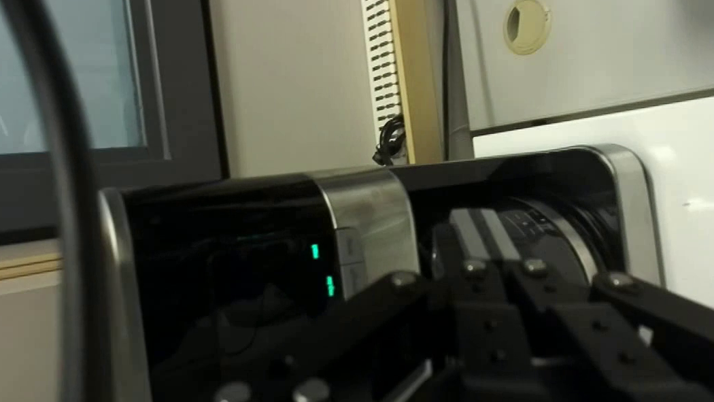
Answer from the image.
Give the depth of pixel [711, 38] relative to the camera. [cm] Estimated at 44.0 centimetres.
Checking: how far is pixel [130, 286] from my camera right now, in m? I'd estimate 0.190 metres.
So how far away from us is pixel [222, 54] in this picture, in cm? Estimated at 60.4 centimetres.
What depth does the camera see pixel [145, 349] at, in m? Close to 0.192 metres.
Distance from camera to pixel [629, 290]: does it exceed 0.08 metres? yes
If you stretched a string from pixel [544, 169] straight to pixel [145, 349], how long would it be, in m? 0.307 metres
